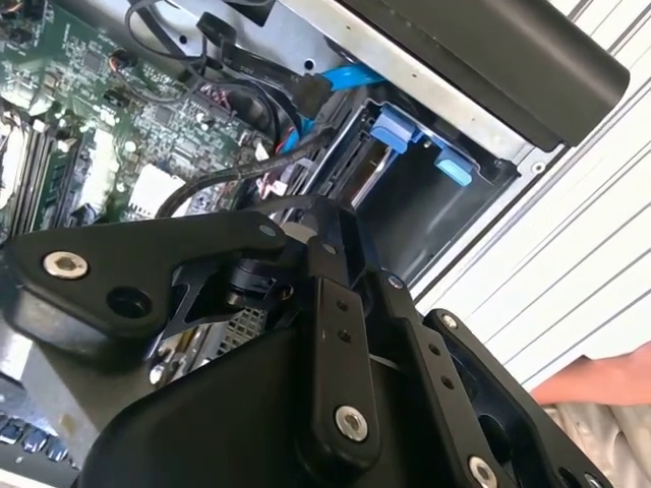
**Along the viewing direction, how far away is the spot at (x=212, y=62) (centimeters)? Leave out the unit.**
28.8

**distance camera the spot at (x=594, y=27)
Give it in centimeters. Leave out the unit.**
26.8

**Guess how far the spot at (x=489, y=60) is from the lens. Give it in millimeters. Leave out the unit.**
139

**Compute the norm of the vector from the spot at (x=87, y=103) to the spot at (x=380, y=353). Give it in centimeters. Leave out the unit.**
31.6

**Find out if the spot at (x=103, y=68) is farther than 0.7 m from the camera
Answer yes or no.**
No.

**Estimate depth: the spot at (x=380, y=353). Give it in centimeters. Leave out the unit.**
10.9

